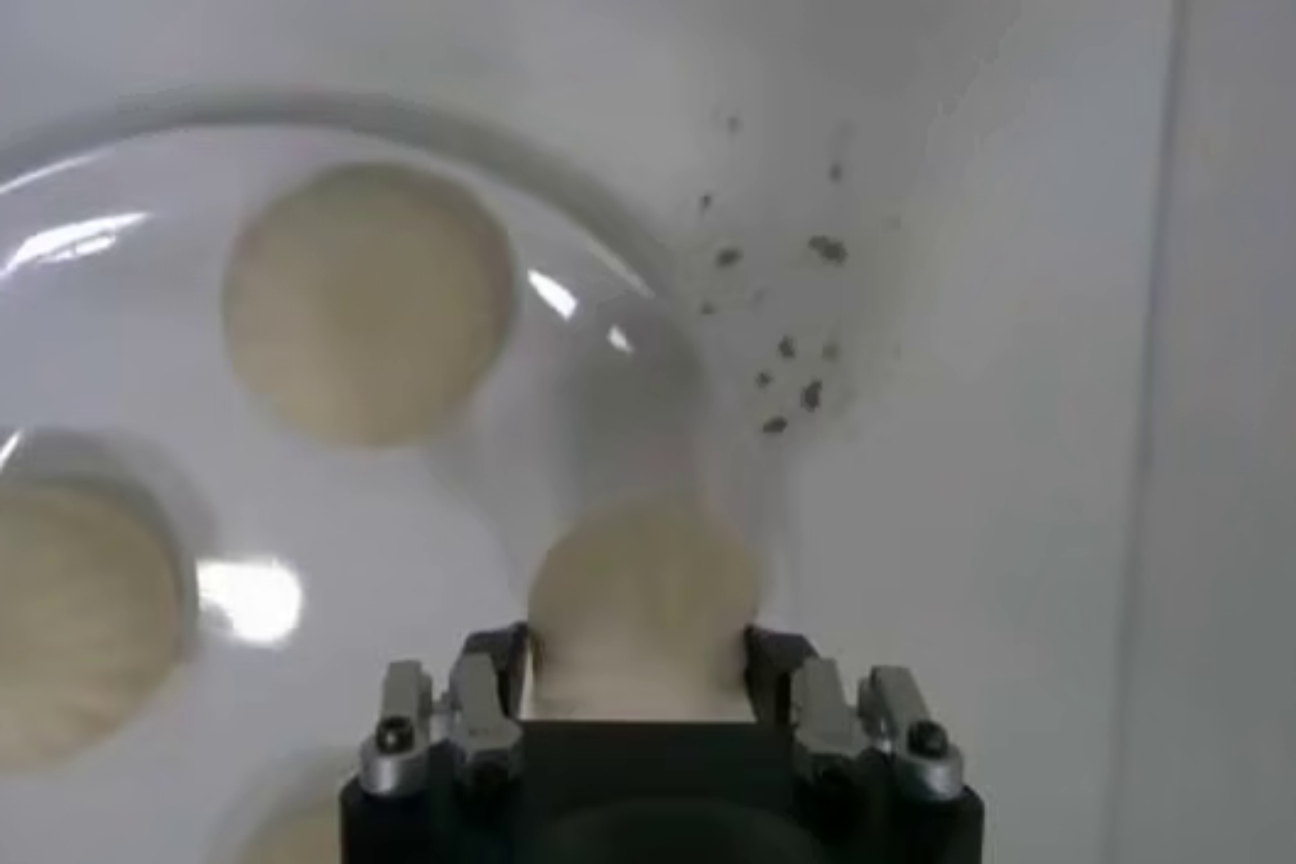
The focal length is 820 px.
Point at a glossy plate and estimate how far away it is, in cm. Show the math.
Position in the image: (15, 357)
Edge pixels: (282, 123), (282, 803)
Size in the image = 803 - 123 = 680 px
Actual size ≈ 21.3 cm
Depth = focal length × actual size / size in the image = 820 × 21.3 / 680 = 25.7 cm
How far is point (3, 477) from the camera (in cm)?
24.0
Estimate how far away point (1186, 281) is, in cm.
33.3
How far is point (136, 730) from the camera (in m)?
0.254
